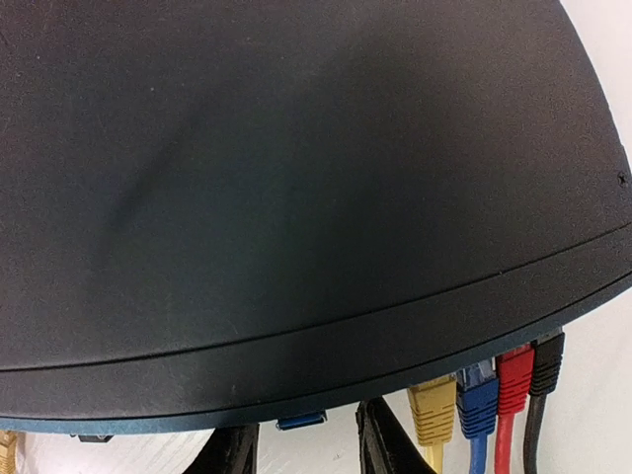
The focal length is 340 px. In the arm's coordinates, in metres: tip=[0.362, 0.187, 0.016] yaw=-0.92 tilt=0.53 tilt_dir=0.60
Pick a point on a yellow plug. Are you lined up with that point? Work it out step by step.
Yellow plug: pixel (433, 399)
Spot straight below the gripper: (306, 410)
Offset right in the picture ≈ 0.036 m
Offset up in the picture ≈ 0.006 m
Picture right, in the arm's axes = (cos(yaw), sin(yaw)) = (cos(-0.92), sin(-0.92)) = (0.606, -0.796)
Picture up, in the arm's axes = (-sin(yaw), cos(yaw)) = (0.796, 0.606)
Move = offset right × picture right + offset up × picture up = 0.036 × (0.606, -0.796) + 0.006 × (0.796, 0.606) = (0.027, -0.025) m
Target = tip + move = (0.362, 0.187) + (0.027, -0.025) = (0.389, 0.162) m
Distance to move = √(0.027² + (-0.025)²) = 0.037 m
Lined up (within 0.02 m)? 0.037 ≥ 0.02, so no
